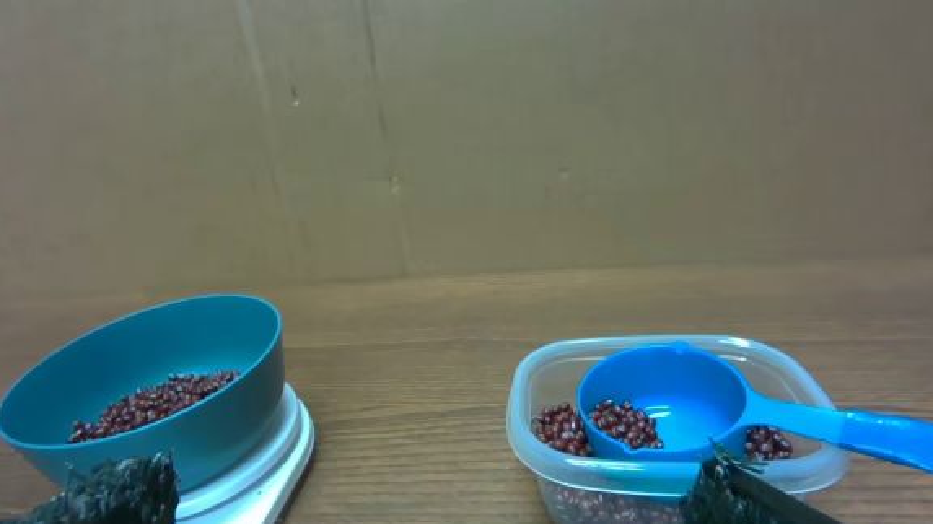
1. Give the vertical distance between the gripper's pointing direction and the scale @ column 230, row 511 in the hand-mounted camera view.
Estimate: 18.0 centimetres down.
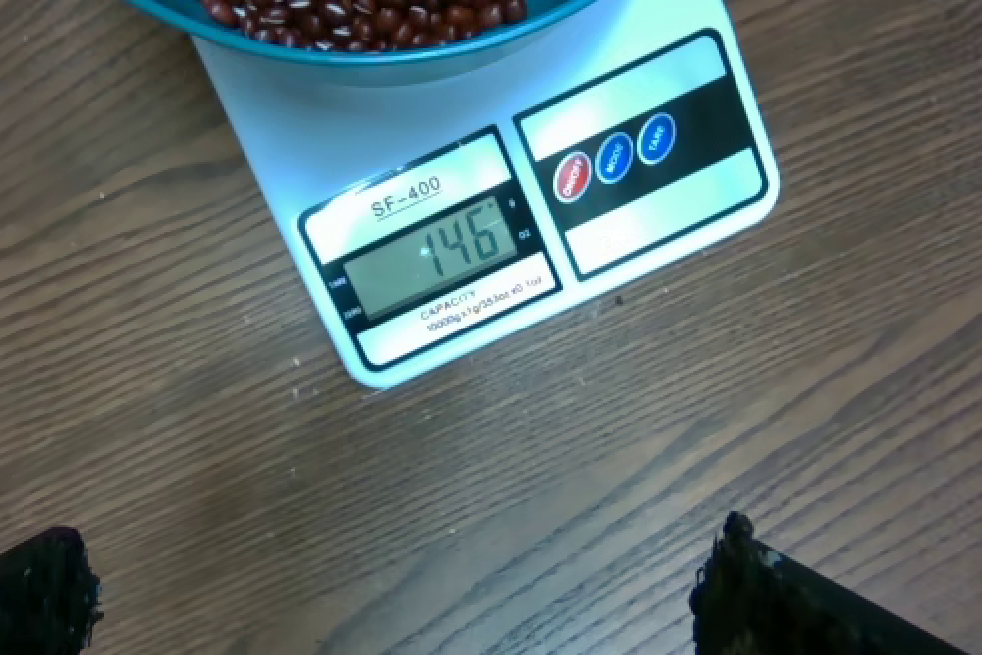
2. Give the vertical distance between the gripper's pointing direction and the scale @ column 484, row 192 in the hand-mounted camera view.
Estimate: 2.3 centimetres up.
